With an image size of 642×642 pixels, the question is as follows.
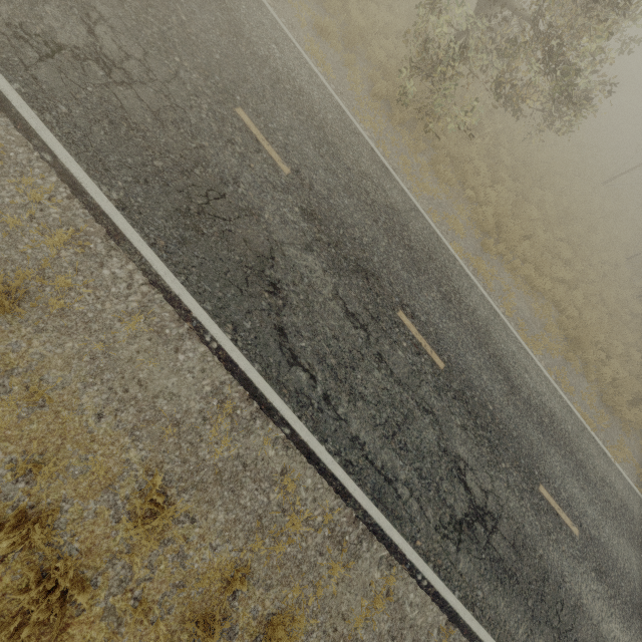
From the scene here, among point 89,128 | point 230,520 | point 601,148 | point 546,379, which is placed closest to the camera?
point 230,520

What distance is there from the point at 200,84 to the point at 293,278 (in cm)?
462

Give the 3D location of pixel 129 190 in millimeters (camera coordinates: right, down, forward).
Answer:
(-3260, -2233, 5477)

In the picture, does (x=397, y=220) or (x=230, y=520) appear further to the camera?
(x=397, y=220)

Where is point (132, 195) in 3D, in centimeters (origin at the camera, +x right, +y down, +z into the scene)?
(-321, -215, 548)

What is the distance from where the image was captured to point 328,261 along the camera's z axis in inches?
278

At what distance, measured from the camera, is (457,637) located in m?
6.09

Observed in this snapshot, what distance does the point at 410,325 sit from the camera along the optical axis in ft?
25.3

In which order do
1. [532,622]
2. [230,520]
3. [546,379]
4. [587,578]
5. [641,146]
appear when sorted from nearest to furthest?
[230,520], [532,622], [587,578], [546,379], [641,146]

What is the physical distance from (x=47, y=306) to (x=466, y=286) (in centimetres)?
966

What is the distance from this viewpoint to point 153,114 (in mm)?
6074

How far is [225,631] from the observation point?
4.45 metres

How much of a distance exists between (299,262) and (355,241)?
69.2 inches

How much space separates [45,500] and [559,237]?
1875cm

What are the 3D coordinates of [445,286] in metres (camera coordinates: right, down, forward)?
(3.49, -0.97, 8.96)

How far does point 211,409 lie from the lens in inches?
206

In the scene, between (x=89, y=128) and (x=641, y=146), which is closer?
(x=89, y=128)

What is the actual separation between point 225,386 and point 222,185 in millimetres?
3916

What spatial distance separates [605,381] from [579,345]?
255cm

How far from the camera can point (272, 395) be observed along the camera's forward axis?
5.63m

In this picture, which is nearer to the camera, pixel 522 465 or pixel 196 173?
pixel 196 173

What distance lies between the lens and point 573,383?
11297 mm

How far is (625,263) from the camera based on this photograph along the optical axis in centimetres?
1806
